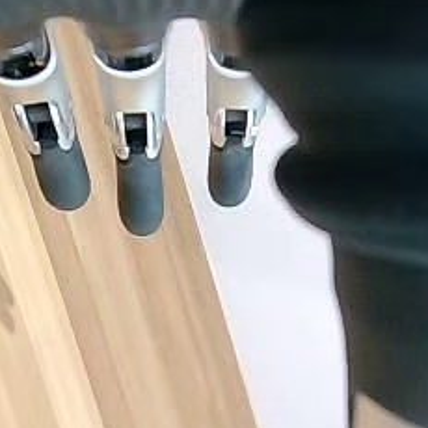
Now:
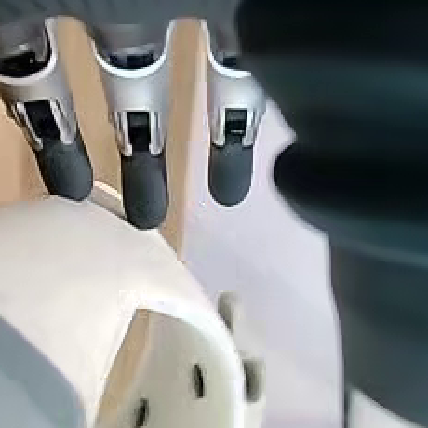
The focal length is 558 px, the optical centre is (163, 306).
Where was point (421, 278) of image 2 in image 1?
on the gripper
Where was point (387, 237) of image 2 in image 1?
on the gripper
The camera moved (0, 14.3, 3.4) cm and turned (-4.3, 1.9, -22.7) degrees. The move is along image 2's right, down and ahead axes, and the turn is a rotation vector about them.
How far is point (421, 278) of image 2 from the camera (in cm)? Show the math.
In image 1: it moves with the camera, so can't triangulate
Depth: about 6.5 cm
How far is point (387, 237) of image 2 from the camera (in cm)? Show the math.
In image 1: it moves with the camera, so can't triangulate
Depth: about 6.3 cm
